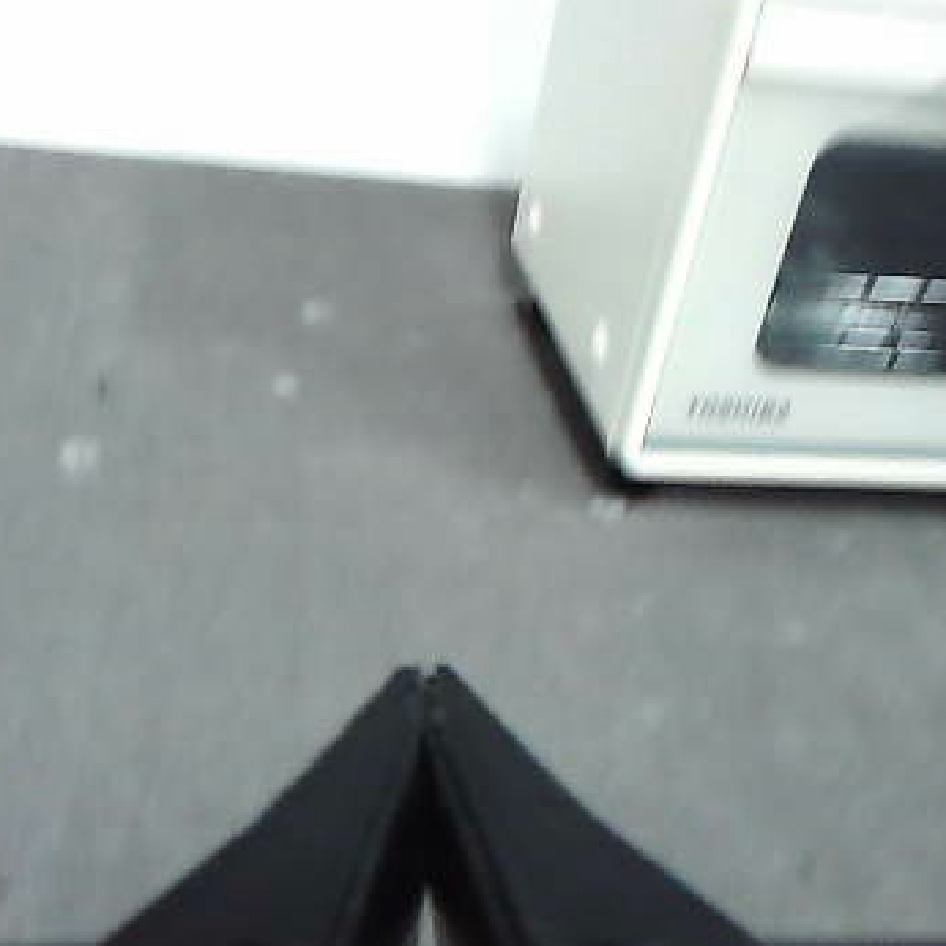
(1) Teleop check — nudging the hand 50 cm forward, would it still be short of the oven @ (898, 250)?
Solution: No.
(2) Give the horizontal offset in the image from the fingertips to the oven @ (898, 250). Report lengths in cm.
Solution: right: 16.4
